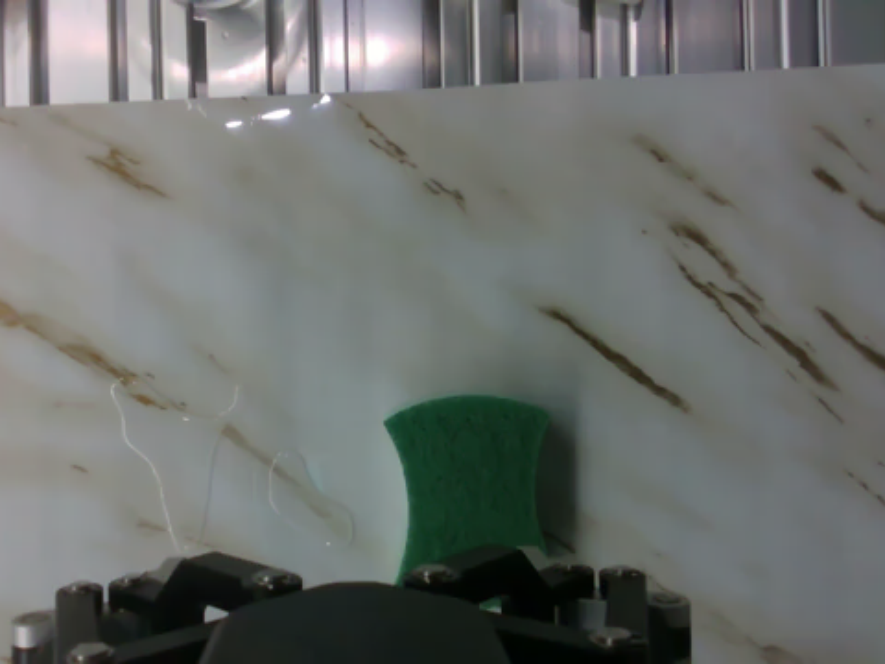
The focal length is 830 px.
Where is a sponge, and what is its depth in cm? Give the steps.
Pixel: (465, 439)
Edge pixels: (407, 488), (535, 475)
Apparent size = √((535 − 407)² + (488 − 475)²) = 129 px
Physical size ≈ 6.1 cm
Distance from the camera = focal length × physical size / apparent size = 830 × 6.1 / 129 = 39.2 cm
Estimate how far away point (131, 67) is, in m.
0.426
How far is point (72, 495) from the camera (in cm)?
42.4
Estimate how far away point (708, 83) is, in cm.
42.8
